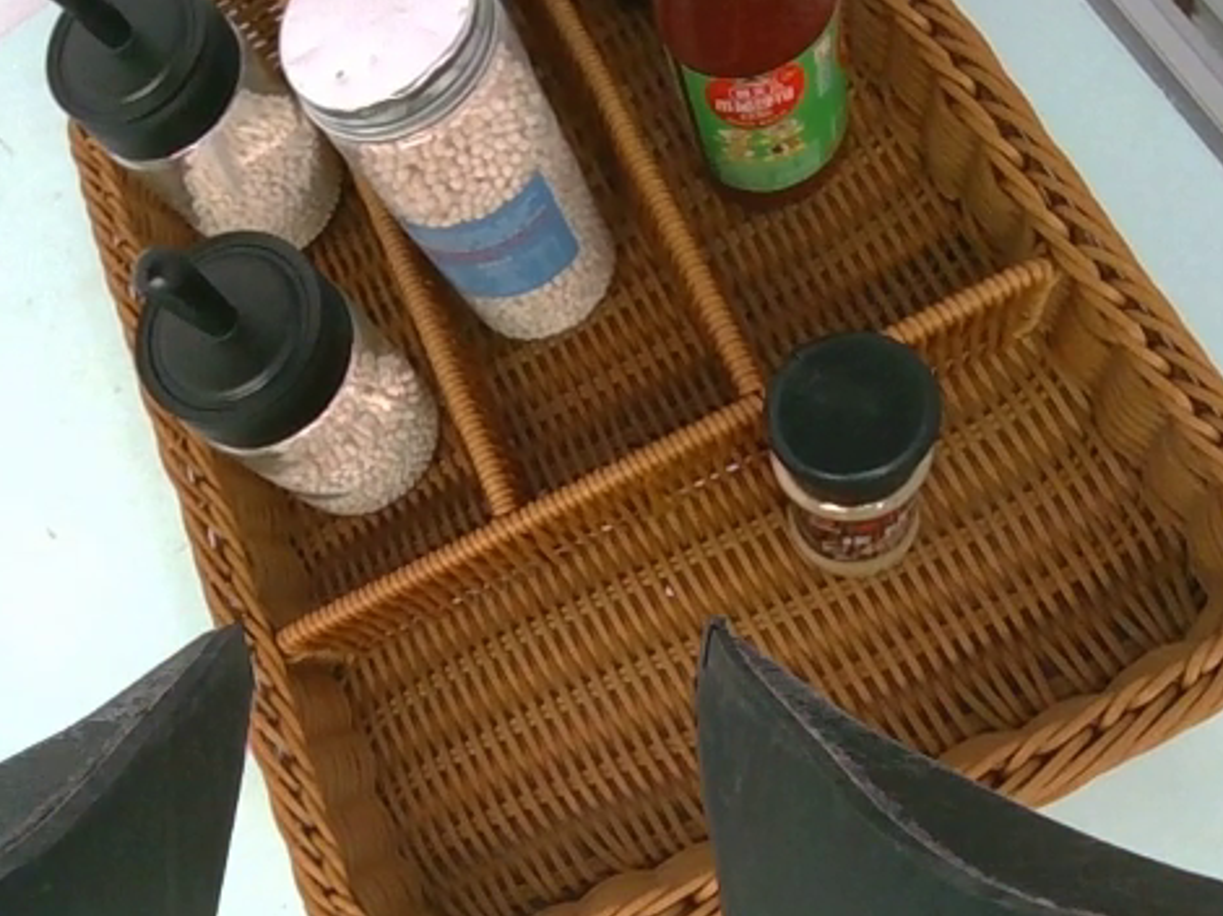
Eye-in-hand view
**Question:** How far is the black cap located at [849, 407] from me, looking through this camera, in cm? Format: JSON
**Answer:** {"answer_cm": 27}

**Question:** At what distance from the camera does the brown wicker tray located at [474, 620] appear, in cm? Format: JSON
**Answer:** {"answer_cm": 40}

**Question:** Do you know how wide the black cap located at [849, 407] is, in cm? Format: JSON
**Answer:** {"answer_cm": 4}

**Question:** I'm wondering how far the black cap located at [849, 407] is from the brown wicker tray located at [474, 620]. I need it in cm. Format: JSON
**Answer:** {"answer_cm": 17}

